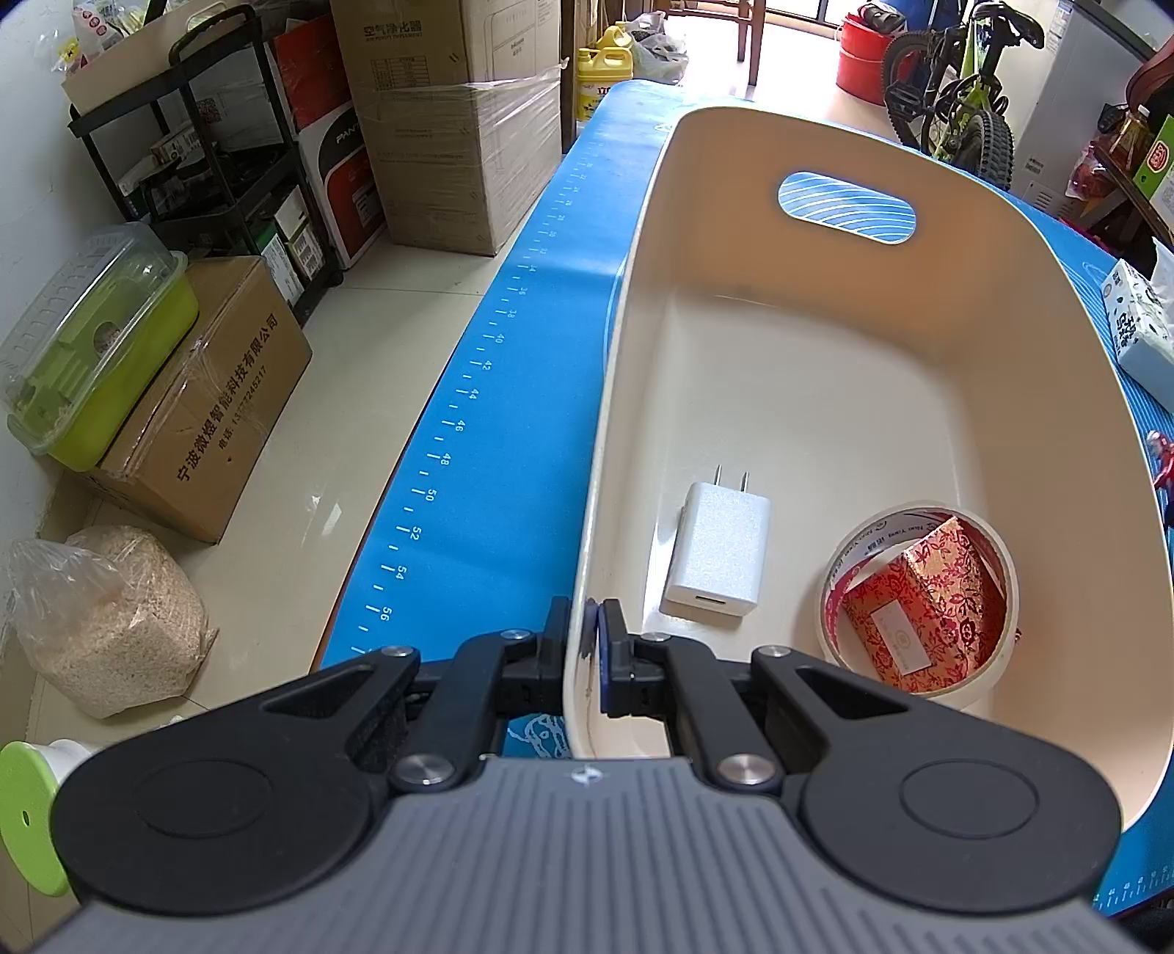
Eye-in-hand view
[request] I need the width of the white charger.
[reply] about 3.6 cm
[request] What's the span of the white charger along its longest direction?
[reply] about 5.1 cm
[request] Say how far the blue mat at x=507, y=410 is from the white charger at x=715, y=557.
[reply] about 12.6 cm
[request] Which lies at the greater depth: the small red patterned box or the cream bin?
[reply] the cream bin
